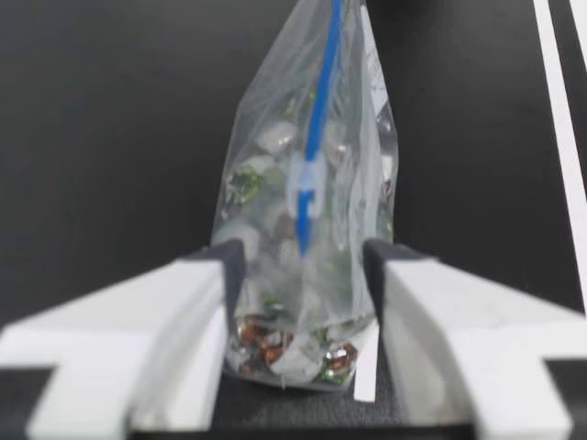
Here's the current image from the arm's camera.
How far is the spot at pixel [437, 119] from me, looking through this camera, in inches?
13.8 inches from the camera.
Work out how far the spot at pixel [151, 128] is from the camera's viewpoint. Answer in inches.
I'd estimate 13.2 inches.
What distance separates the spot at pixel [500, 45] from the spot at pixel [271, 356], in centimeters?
Roughly 27.1 centimeters in a straight line.
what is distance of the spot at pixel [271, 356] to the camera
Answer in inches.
About 9.7 inches.
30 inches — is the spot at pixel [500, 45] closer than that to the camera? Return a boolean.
true
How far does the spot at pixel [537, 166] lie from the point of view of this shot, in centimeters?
33.5 centimeters or so.
